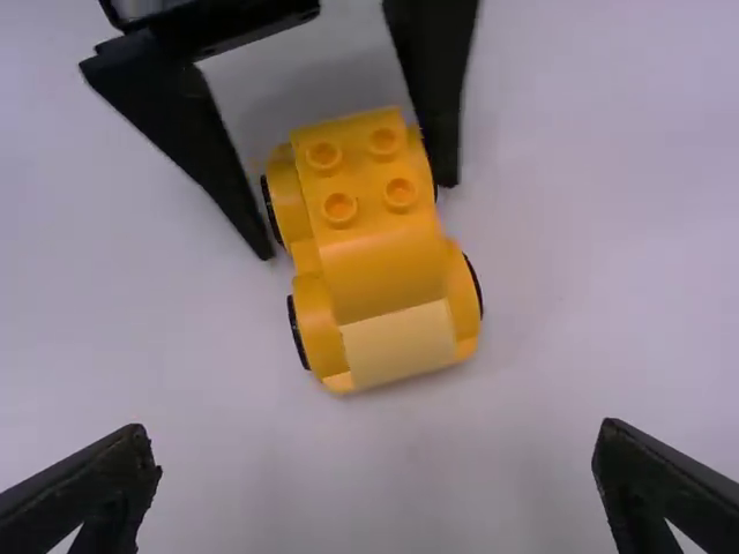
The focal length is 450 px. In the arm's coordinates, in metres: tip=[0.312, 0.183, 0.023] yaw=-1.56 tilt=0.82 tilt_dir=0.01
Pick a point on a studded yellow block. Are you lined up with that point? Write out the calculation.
Studded yellow block: pixel (386, 300)
Going straight down, the gripper lands at: (375, 451)
Gap right in the picture ≈ 0.003 m
Gap up in the picture ≈ 0.038 m
Picture right, in the arm's axes = (cos(yaw), sin(yaw)) = (cos(-1.56), sin(-1.56)) = (0.011, -1.000)
Picture up, in the arm's axes = (-sin(yaw), cos(yaw)) = (1.000, 0.011)
Move = gap right * picture right + gap up * picture up = 0.003 * (0.011, -1.000) + 0.038 * (1.000, 0.011) = (0.038, -0.003) m
Target = tip + move = (0.312, 0.183) + (0.038, -0.003) = (0.350, 0.180) m
Length of the move = sqrt(0.038^2 + (-0.003)^2) = 0.038 m
Lined up (within 0.02 m)? 0.038 >= 0.02, so no
